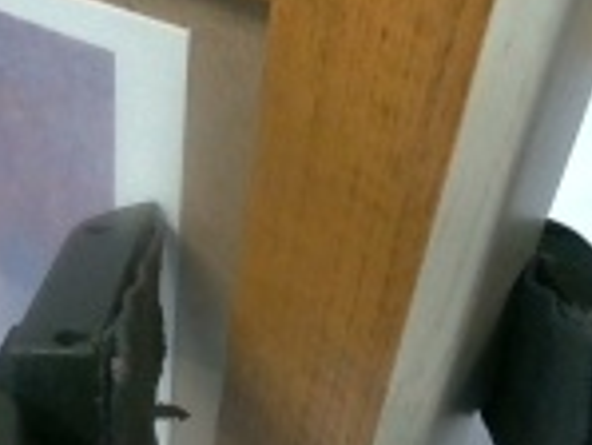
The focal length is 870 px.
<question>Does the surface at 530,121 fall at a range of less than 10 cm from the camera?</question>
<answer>yes</answer>
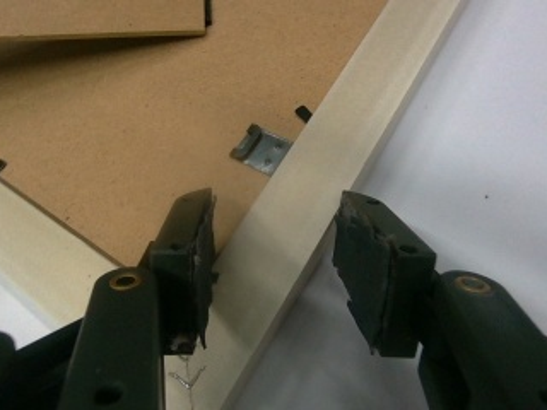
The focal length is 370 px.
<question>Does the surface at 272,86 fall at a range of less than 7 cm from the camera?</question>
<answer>no</answer>
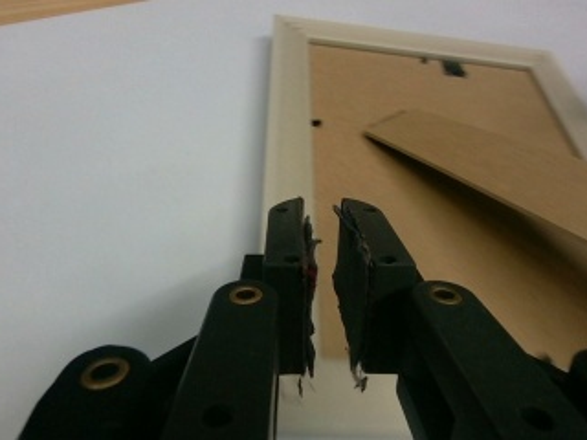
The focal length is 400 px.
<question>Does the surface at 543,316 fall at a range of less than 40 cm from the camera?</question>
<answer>yes</answer>
